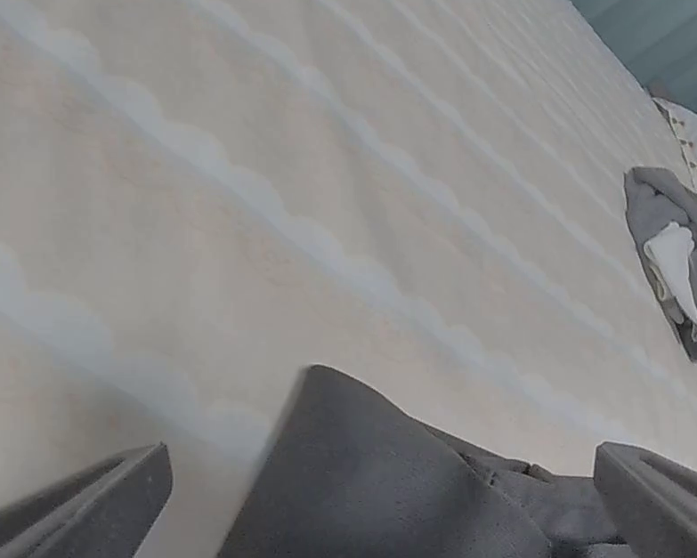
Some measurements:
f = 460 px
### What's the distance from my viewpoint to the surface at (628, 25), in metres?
about 1.203 metres

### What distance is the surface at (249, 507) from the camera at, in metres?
about 0.124 metres

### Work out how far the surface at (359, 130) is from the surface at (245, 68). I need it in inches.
about 2.5 inches

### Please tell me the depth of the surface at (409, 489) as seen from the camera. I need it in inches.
about 5.7 inches

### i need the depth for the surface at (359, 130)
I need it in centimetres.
about 22.0 centimetres

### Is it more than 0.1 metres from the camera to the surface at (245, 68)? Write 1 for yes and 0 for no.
1

